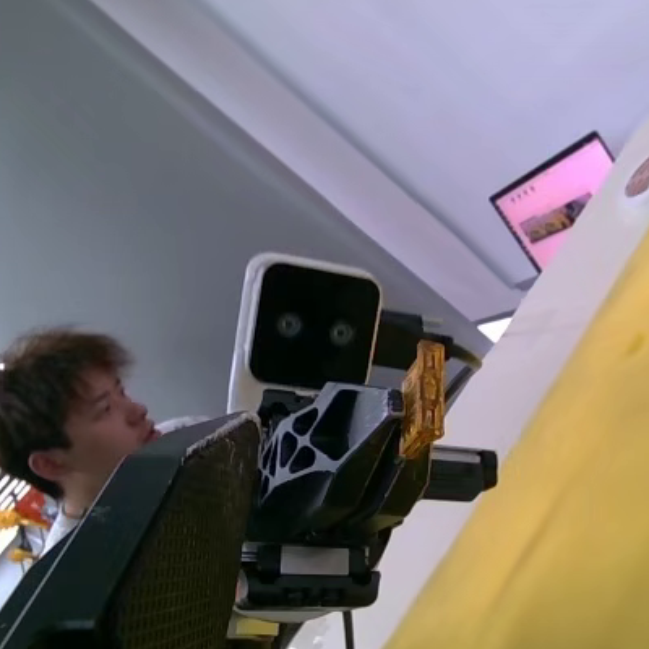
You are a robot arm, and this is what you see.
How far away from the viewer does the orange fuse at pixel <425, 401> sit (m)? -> Close to 0.12 m.
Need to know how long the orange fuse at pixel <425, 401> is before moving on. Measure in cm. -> Looks like 2 cm.
